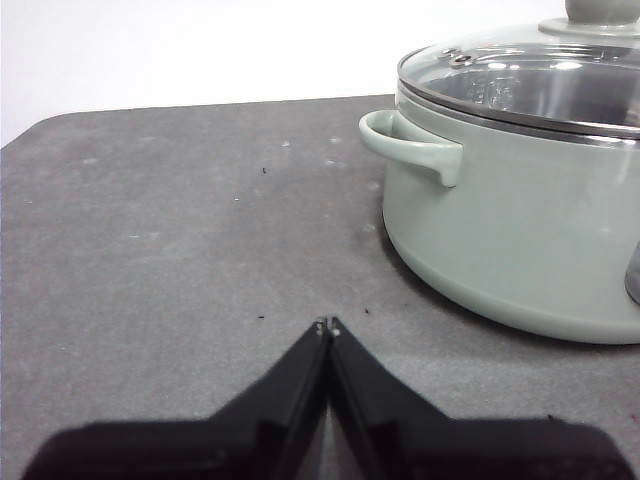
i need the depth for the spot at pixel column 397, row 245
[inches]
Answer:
12.8 in
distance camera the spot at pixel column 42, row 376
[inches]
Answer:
10.6 in
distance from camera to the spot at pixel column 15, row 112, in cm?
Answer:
68.7 cm
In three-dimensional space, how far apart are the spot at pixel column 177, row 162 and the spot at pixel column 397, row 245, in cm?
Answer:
32.0 cm
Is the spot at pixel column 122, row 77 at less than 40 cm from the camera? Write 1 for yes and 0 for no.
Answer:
0
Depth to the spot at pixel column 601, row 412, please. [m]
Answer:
0.240 m
